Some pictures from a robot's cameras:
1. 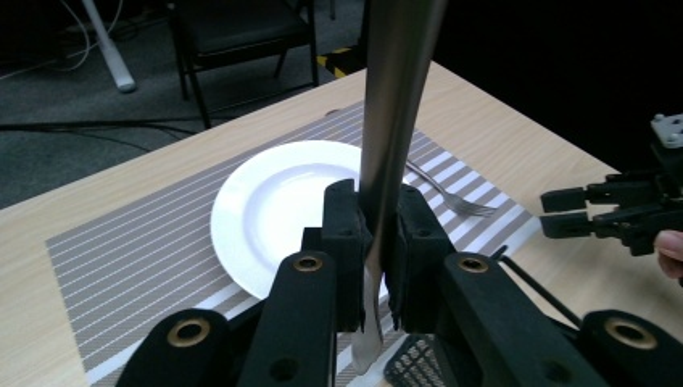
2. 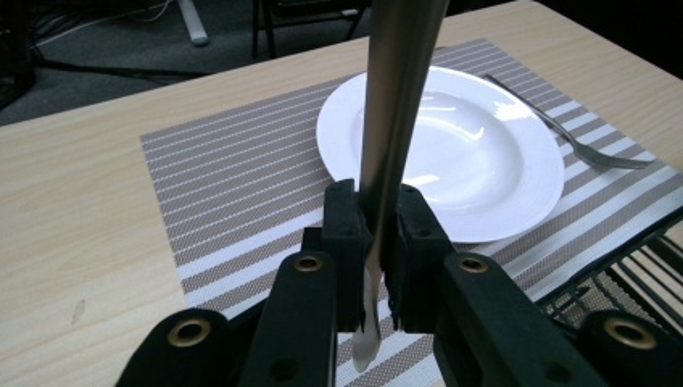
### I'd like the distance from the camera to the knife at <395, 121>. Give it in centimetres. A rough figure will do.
About 7 cm

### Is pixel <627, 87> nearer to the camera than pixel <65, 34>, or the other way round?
Pixel <627, 87>

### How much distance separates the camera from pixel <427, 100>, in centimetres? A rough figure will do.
About 36 cm

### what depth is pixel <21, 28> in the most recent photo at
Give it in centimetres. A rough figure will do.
About 127 cm

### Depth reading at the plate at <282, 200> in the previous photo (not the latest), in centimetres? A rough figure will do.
About 39 cm

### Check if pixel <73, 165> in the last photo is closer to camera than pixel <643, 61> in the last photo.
Yes

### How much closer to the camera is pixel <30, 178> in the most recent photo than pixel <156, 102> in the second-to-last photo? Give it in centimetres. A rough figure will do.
120 cm

